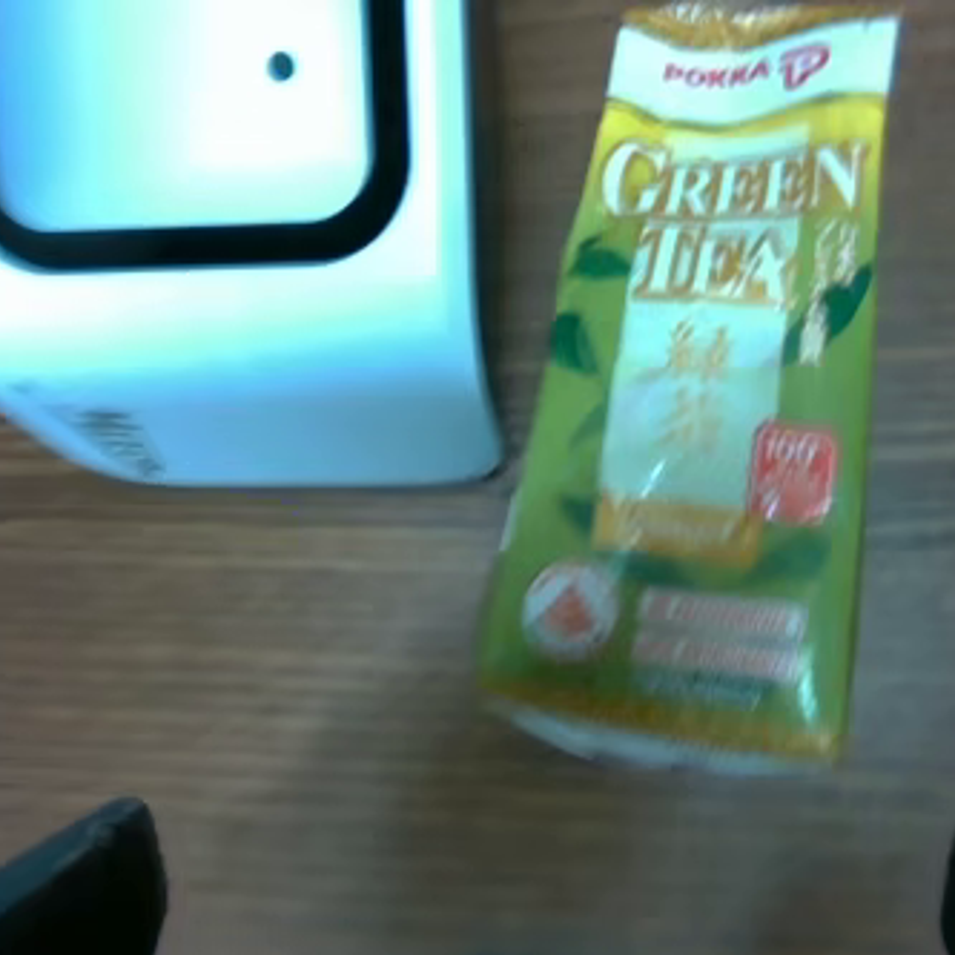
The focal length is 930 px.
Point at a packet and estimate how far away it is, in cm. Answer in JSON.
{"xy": [666, 626], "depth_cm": 14.1}
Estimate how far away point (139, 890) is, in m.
0.09
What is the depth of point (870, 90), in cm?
15.8
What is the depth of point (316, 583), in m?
0.20
